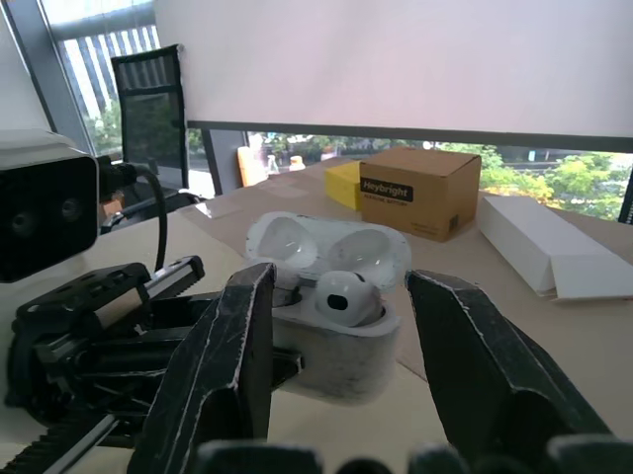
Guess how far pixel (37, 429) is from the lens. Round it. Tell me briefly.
Depth: 12 centimeters.
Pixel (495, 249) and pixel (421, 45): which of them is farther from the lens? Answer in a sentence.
It would be pixel (421, 45).
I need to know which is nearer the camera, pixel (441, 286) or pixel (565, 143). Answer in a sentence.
Pixel (441, 286) is the nearer one.
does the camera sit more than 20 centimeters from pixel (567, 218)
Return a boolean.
True
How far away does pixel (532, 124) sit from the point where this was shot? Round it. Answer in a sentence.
It's 73 centimeters away.
